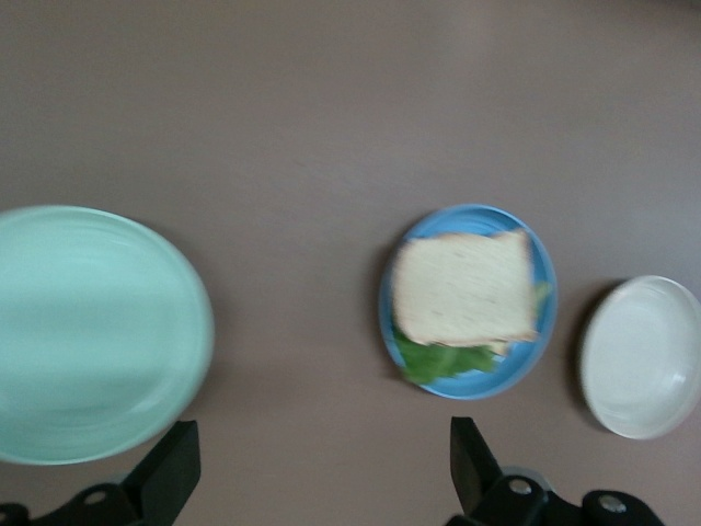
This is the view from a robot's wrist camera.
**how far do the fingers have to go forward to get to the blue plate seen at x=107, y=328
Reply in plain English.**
Ignoring sideways offset, the blue plate seen at x=107, y=328 is ahead of the fingertips along the tool axis by 184 millimetres.

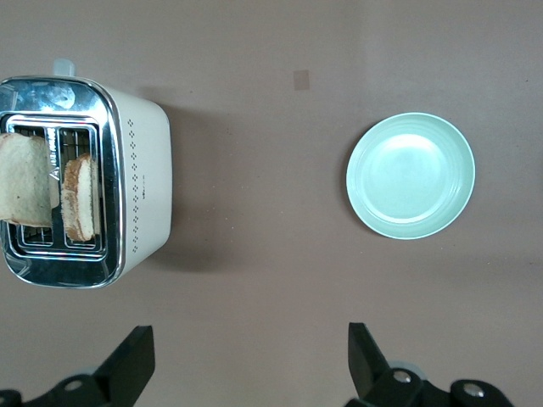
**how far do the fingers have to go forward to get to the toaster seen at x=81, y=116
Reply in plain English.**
Ignoring sideways offset, the toaster seen at x=81, y=116 is ahead of the fingertips along the tool axis by 207 millimetres.

